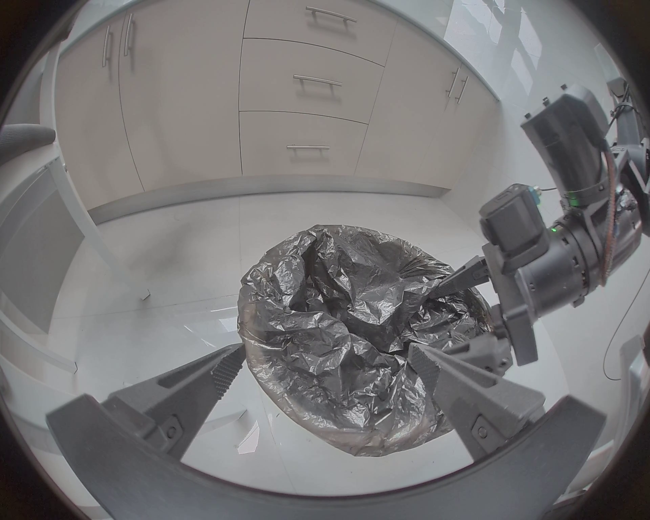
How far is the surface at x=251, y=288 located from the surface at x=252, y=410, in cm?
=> about 29.8 cm
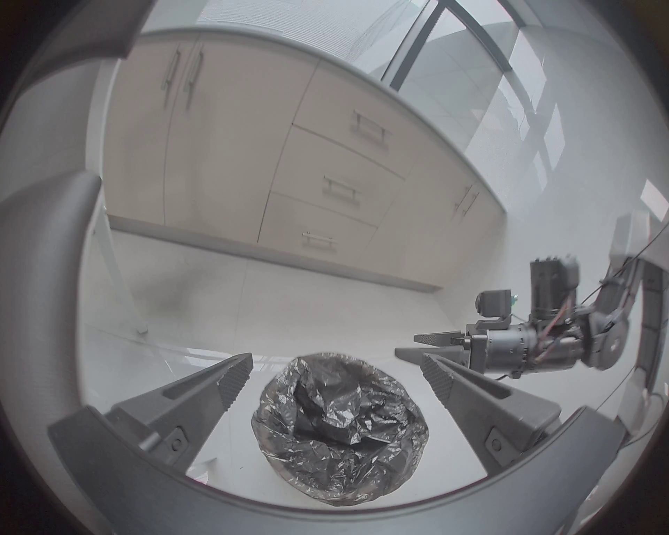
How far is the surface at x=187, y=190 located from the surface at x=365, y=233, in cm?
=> about 69.3 cm
